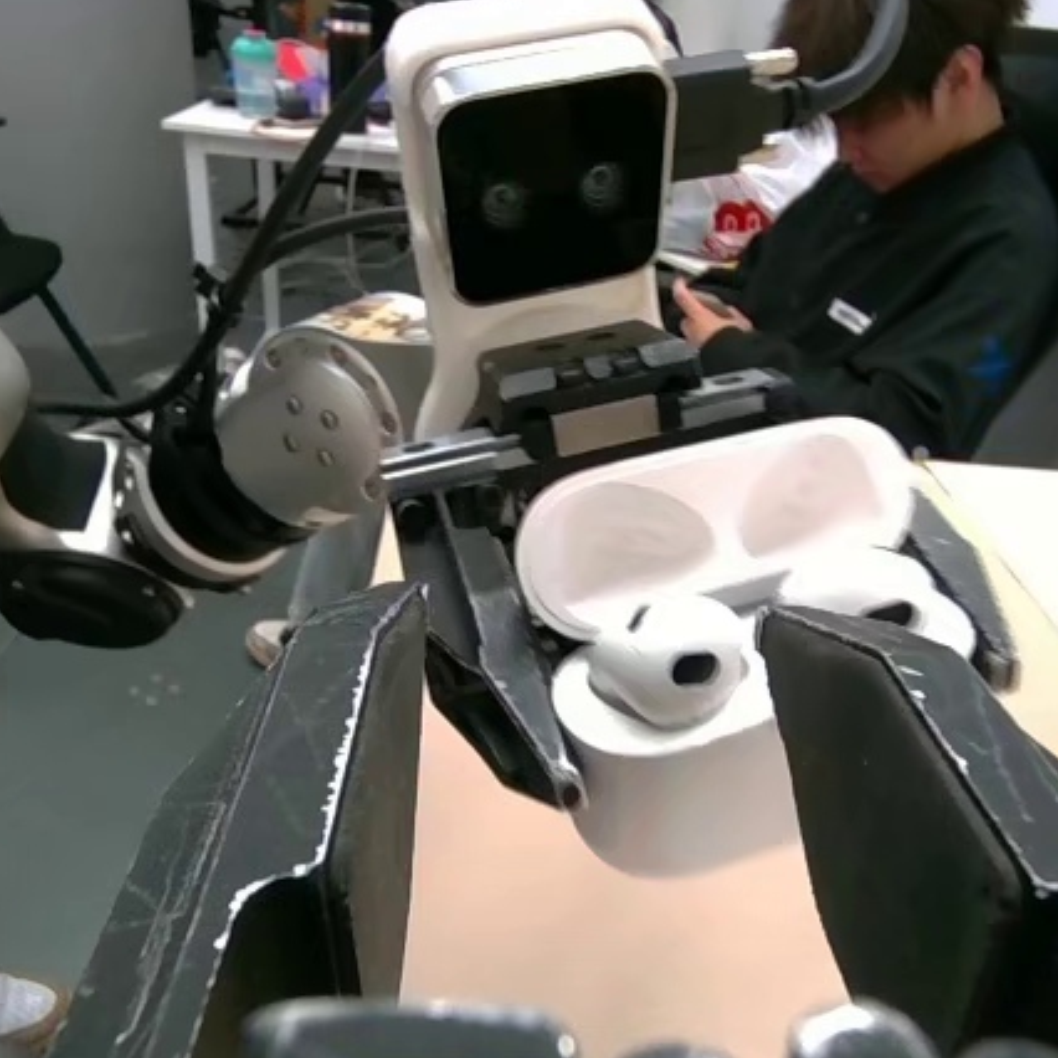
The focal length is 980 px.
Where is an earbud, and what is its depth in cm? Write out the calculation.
Position in the image: (666, 656)
Endpoints: (641, 611), (704, 718)
Apparent size = sqrt((704 - 641)^2 + (718 - 611)^2) = 124 px
Physical size ≈ 1.6 cm
Distance = focal length * physical size / apparent size = 980 * 1.6 / 124 = 12.6 cm
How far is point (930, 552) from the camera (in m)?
0.145
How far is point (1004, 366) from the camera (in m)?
0.902
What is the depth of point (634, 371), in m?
0.160
